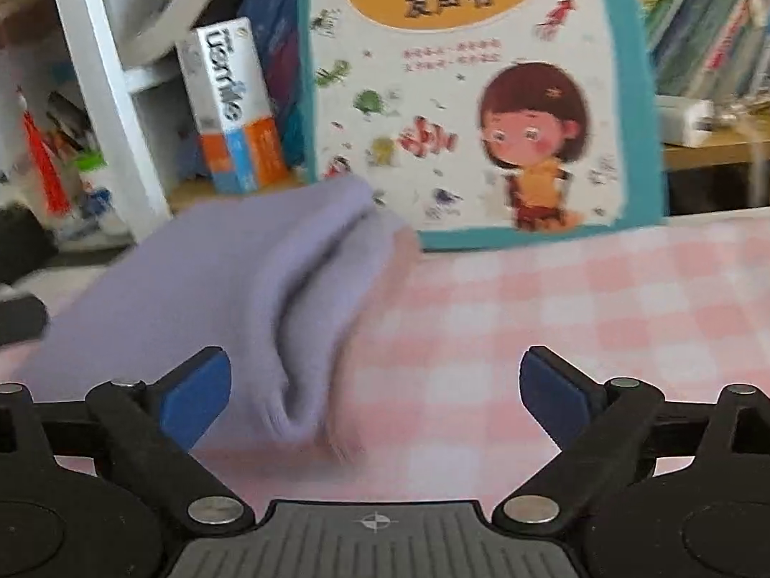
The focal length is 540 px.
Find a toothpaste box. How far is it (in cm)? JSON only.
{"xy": [233, 107], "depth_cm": 42.1}
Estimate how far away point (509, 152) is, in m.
0.329
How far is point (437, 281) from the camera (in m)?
0.322
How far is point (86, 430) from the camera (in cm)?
7.6
